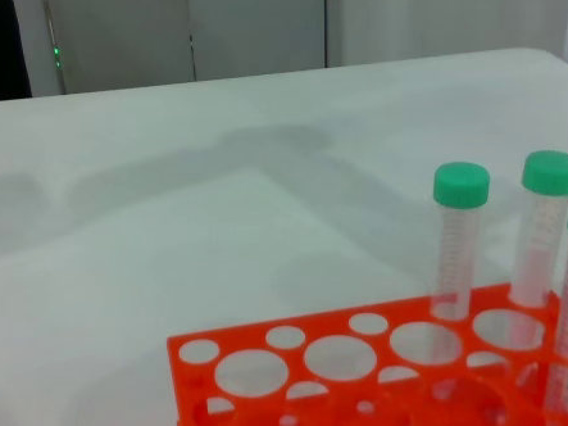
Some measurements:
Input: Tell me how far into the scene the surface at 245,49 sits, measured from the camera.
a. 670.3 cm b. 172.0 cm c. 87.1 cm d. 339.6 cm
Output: b.
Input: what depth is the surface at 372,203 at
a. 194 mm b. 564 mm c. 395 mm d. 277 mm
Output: b.
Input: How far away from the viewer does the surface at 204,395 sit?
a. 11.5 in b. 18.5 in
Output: a.
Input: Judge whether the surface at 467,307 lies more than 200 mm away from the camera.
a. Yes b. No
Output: a.
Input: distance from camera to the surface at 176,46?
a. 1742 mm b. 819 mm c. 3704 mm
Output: a.
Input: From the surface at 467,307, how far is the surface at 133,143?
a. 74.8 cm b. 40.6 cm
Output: b.
